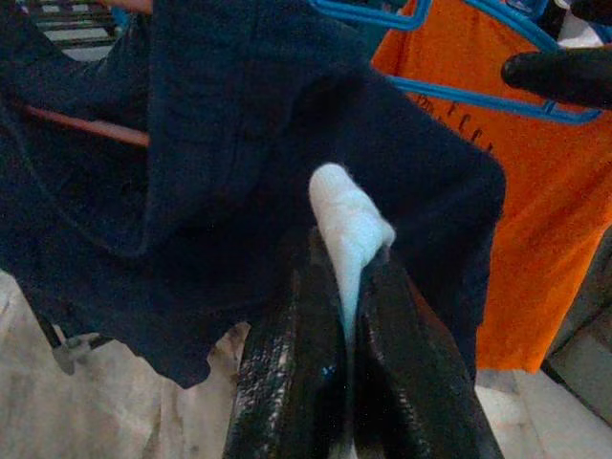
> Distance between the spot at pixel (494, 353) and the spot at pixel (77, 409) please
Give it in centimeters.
73 cm
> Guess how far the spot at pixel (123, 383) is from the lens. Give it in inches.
30 in
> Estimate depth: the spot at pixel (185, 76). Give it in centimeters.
11 cm
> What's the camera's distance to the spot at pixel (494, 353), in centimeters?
43 cm
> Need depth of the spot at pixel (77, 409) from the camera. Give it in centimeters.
73 cm
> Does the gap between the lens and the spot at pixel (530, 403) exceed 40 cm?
yes
